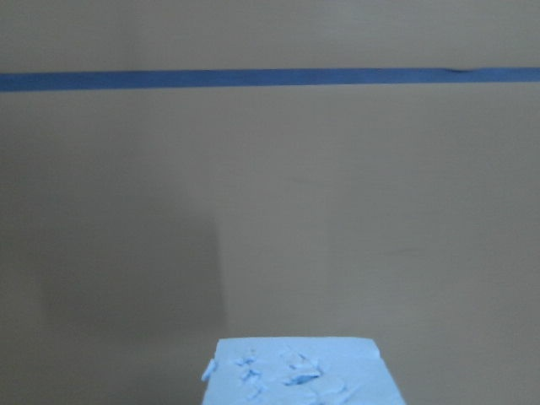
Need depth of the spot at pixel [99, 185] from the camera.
21.9 centimetres

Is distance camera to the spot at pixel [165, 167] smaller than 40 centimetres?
Yes

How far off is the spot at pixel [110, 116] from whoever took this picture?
21.8 centimetres

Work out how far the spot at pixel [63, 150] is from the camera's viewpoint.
21.4 centimetres

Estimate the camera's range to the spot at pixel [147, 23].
22.0 centimetres

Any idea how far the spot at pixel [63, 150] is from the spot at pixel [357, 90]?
17.6 centimetres

